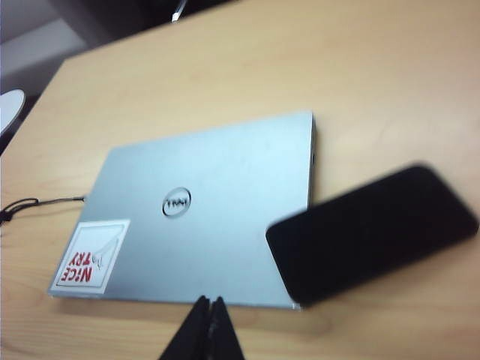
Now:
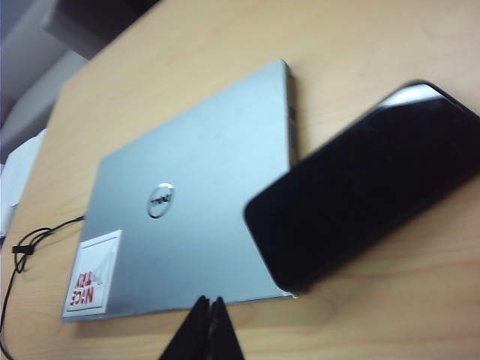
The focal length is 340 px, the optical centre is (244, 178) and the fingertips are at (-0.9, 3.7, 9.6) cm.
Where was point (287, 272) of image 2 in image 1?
[301, 289]
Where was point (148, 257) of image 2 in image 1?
[158, 251]
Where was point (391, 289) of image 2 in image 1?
[378, 317]
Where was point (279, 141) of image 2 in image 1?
[302, 180]
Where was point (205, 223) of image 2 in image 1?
[221, 233]
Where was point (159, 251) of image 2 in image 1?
[170, 248]
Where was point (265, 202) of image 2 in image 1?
[288, 229]
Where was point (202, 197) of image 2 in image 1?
[220, 209]
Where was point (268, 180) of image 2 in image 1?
[289, 210]
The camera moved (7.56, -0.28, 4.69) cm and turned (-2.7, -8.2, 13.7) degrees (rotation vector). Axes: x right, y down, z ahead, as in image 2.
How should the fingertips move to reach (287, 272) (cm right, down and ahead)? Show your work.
In image 1: (301, 289)
Lens distortion: small
Corrected for the turn = (301, 289) rotated by (2.7, 8.2, -13.7) degrees = (375, 253)
Shift in x = 375 − 287 = 88 px
Pixels from centre = 375 − 244 = 131 px
Depth = (focal length × move right − pixels from centre × move ahead) / shift = (340 × 7.56 − 131 × 4.69) / 88 = (2570.4 − 614.39) / 88 = 1956.01 / 88 = 22.2 cm
Right of the camera = (x − centre x) × depth / focal length = (287 − 244) × 22.2 / 340 = 2.8 cm
Down from the camera = (y − centre y) × depth / focal length = (272 − 178) × 22.2 / 340 = 6.1 cm
From the fingertips = (right, down, depth) − fingertips = (2.8, 6.1, 22.2) − (-0.9, 3.7, 9.6) = (3.7, 2.4, 12.6) cm
Would closing now pinch that exact spot? no
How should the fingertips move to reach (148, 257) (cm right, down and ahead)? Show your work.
In image 1: (158, 251)
Lens distortion: small
Corrected for the turn = (158, 251) rotated by (2.7, 8.2, -13.7) degrees = (225, 245)
Shift in x = 225 − 148 = 77 px
Pixels from centre = 225 − 244 = -19 px
Depth = (focal length × move right − pixels from centre × move ahead) / shift = (340 × 7.56 − (-19) × 4.69) / 77 = (2570.4 − (-89.11)) / 77 = 2659.51 / 77 = 34.5 cm
Right of the camera ≈ -9.6 cm
Down from the camera ≈ 7.9 cm
From the fingertips = (right, down, depth) − fingertips = (-9.6, 7.9, 34.5) − (-0.9, 3.7, 9.6) = (-8.7, 4.2, 24.9) cm
Would closing now pinch that exact spot? no
